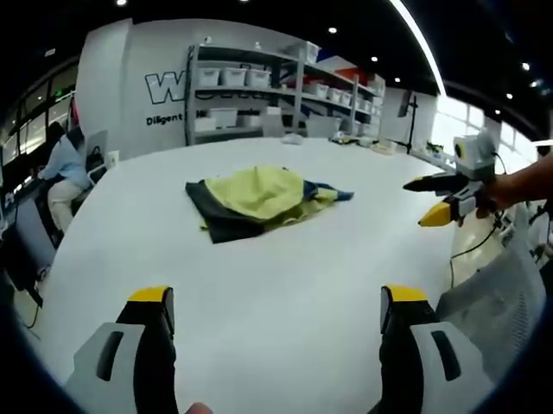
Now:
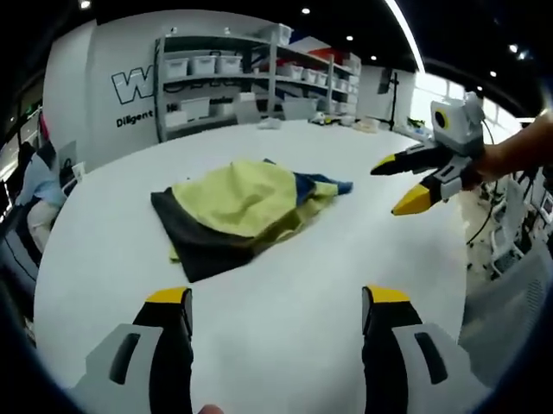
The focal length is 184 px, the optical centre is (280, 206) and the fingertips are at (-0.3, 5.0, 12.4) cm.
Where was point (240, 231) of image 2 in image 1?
[256, 215]
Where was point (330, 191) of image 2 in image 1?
[331, 196]
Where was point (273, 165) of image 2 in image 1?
[288, 172]
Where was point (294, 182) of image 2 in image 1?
[302, 186]
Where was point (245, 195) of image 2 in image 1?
[264, 191]
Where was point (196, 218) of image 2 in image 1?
[223, 203]
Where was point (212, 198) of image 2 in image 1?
[237, 191]
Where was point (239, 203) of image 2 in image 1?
[258, 197]
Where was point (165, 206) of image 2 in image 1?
[198, 193]
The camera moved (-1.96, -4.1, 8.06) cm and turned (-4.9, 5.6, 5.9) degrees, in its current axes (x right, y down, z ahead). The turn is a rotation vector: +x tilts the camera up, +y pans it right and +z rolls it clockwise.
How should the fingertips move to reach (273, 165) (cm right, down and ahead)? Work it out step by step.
Same point in image 1: (288, 172)
Lens distortion: small
Corrected for the turn = (288, 172) rotated by (4.9, -5.6, -5.9) degrees = (266, 156)
Parallax in y = 156 - 165 = -9 px, too small to triangulate
Estimated depth ≈ 35.8 cm
Right of the camera ≈ -1.4 cm
Down from the camera ≈ -8.2 cm
Offset = (right, down, depth) - fingertips = (-1.4, -8.2, 35.8) - (-0.3, 5.0, 12.4) = (-1.1, -13.2, 23.4) cm
Is that point where the fingertips would close? no
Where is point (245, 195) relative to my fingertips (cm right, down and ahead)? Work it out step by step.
Same point in image 1: (264, 191)
Lens distortion: small
Corrected for the turn = (264, 191) rotated by (4.9, -5.6, -5.9) degrees = (243, 177)
Parallax in y = 177 - 195 = -18 px
Pixels from centre = 177 - 206 = -29 px
Depth = (focal length · move down - pixels from centre · move ahead) / parallax = (184 · (-4.1) - (-29) · 8.06) / (-18) = (-754.4 - (-233.74)) / (-18) = -520.66 / (-18) = 28.9 cm
Right of the camera = (x - centre x) · depth / focal length = (245 - 280) · 28.9 / 184 = -5.5 cm
Down from the camera = (y - centre y) · depth / focal length = (195 - 206) · 28.9 / 184 = -1.7 cm
Offset = (right, down, depth) - fingertips = (-5.5, -1.7, 28.9) - (-0.3, 5.0, 12.4) = (-5.2, -6.7, 16.5) cm
Is that point where the fingertips would close? no
